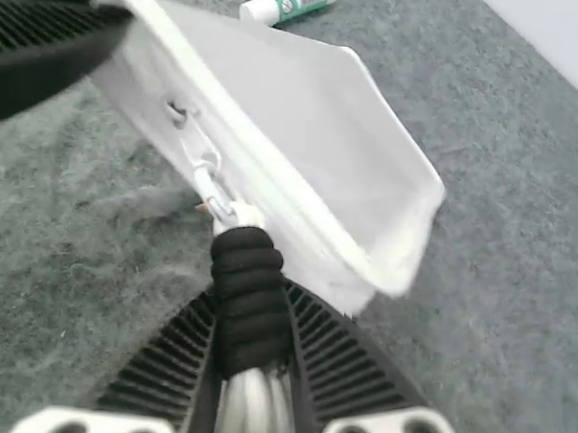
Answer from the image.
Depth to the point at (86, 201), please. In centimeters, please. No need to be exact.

Around 24 cm

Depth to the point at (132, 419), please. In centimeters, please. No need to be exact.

Around 8 cm

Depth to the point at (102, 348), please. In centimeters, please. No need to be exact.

Around 22 cm

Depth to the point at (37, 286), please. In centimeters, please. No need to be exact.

Around 22 cm

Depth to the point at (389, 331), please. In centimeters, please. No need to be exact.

Around 25 cm

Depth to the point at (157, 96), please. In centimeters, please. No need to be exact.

Around 14 cm

